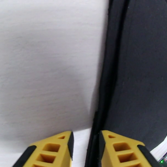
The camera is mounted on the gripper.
Is the black garment at pixel (145, 82) within a radius of 44 mm around the gripper fingertips? Return a boolean.
=> false
